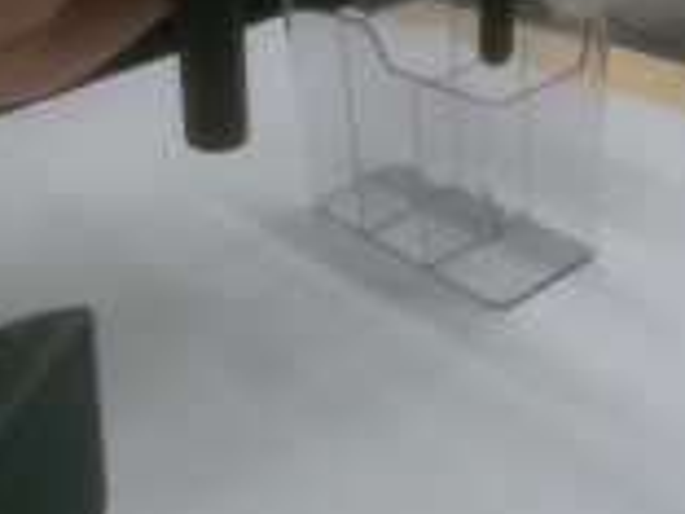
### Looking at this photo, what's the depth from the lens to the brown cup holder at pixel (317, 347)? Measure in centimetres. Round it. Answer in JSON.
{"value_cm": null}

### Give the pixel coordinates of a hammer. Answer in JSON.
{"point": null}

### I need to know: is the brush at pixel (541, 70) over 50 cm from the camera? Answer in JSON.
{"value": null}

